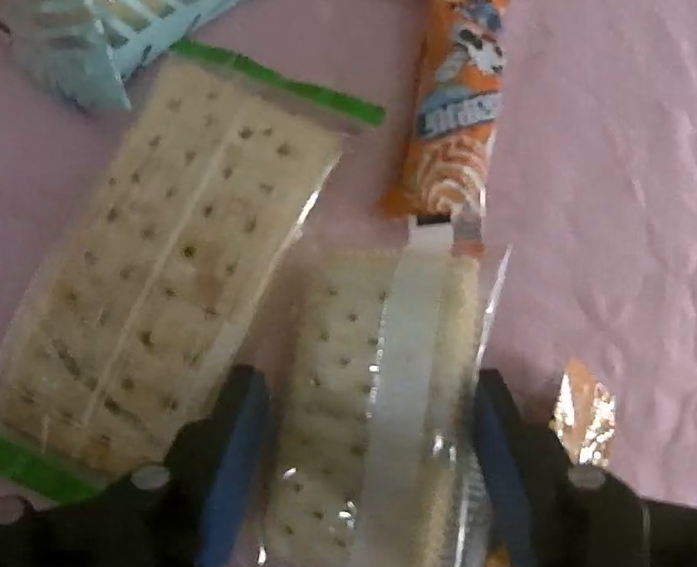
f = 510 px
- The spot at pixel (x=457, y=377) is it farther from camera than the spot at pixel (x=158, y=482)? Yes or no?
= Yes.
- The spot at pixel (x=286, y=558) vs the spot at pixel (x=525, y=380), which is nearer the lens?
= spot at pixel (x=286, y=558)
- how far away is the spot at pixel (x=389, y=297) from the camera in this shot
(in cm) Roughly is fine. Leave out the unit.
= 11
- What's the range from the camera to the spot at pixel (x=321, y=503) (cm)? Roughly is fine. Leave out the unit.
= 10
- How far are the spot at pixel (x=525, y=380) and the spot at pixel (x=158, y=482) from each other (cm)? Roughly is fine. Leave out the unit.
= 11
